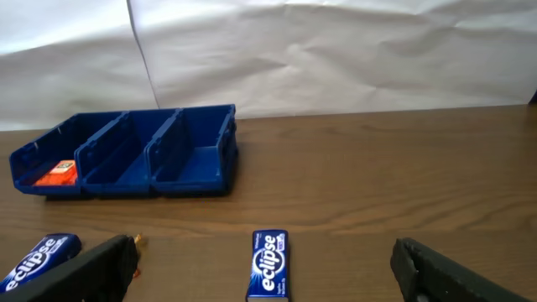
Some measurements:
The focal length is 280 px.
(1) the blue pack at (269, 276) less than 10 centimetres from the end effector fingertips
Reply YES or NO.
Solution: NO
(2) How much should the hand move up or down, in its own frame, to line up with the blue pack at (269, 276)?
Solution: 13.7 centimetres down
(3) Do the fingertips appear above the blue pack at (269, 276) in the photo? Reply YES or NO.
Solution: YES
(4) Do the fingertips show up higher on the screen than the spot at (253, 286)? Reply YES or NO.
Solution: YES
